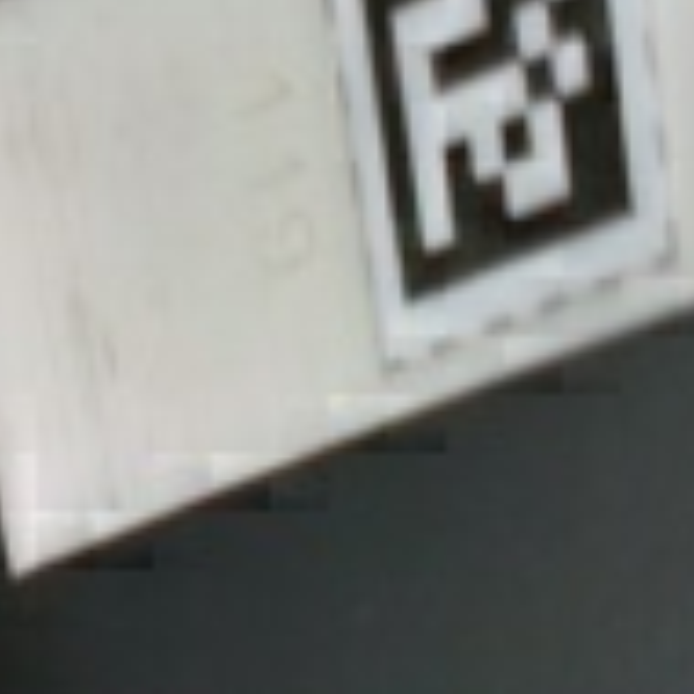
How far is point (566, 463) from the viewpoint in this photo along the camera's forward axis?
14.2 cm

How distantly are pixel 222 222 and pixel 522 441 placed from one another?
50 mm

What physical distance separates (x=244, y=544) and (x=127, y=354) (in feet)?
0.131

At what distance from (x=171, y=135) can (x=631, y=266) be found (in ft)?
0.137

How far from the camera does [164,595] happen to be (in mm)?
146

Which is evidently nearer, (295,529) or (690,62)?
(690,62)

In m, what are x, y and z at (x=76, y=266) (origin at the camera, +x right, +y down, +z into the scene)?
(-0.025, -0.004, 0.106)

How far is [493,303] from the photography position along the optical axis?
10.7 centimetres

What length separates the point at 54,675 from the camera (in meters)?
0.148

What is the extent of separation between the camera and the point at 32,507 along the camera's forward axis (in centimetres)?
11.1

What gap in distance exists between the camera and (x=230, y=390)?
0.356 feet

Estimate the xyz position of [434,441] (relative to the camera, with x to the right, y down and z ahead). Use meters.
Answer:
(0.010, 0.006, 0.142)

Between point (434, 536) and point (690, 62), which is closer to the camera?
point (690, 62)

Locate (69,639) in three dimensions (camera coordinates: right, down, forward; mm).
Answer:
(-36, 21, 147)

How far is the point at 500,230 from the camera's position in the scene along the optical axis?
0.106 metres

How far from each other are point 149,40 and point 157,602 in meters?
0.056

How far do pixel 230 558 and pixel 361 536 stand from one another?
1.6 centimetres

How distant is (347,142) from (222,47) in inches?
0.48

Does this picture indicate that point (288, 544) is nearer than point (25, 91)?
No

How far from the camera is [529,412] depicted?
141 millimetres

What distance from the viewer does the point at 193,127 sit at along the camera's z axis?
0.341 feet
